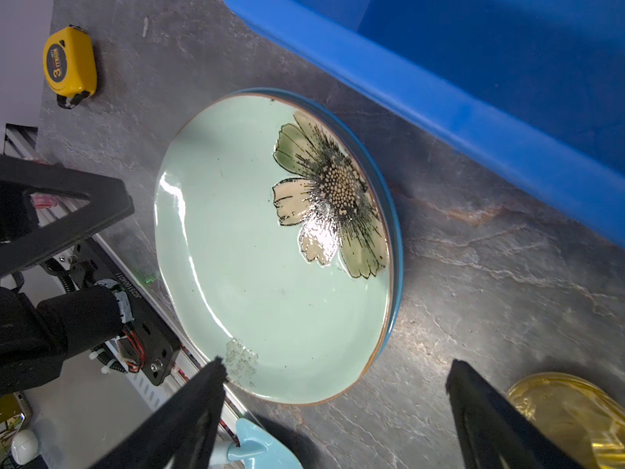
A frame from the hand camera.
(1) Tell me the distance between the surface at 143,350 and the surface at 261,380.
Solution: 20.1 cm.
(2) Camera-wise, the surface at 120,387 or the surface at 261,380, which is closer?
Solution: The surface at 261,380.
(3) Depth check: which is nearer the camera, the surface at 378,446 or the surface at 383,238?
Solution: The surface at 383,238.
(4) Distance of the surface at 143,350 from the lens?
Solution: 33.0 cm.
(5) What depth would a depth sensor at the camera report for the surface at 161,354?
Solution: 31.9 cm.
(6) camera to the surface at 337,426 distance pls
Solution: 22.7 cm.
